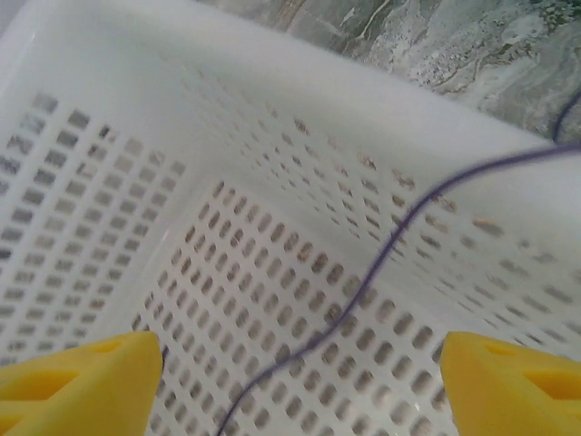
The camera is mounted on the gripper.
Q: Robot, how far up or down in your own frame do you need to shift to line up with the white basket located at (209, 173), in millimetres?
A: Target offset 6 mm up.
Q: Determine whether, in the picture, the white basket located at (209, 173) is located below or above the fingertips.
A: In the picture, the white basket located at (209, 173) is above the fingertips.
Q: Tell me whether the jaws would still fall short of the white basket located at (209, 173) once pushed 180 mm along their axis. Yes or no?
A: no
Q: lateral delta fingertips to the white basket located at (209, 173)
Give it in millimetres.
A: For the white basket located at (209, 173): 53 mm to the left.
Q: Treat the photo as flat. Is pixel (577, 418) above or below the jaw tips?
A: Pixel (577, 418) appears below the jaw tips in the photo.
